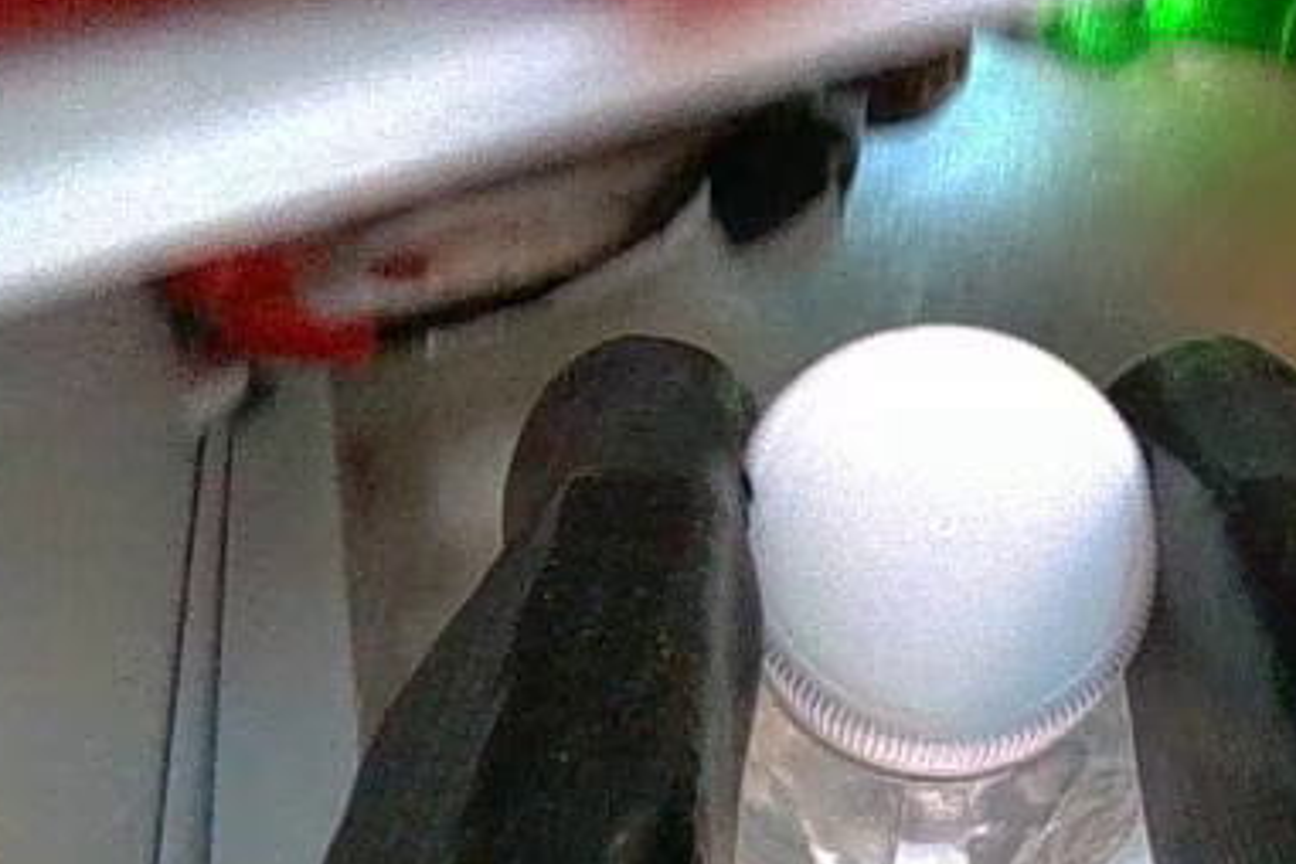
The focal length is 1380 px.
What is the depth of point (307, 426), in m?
0.355
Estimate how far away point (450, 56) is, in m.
0.114
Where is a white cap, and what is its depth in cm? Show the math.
Location: (950, 498)
Edges: (943, 326), (963, 775)
Size in the image = √((963 - 943)² + (775 - 326)²) = 449 px
True size ≈ 2.9 cm
Distance from the camera = focal length · true size / size in the image = 1380 · 2.9 / 449 = 8.9 cm
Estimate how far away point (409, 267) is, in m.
0.361
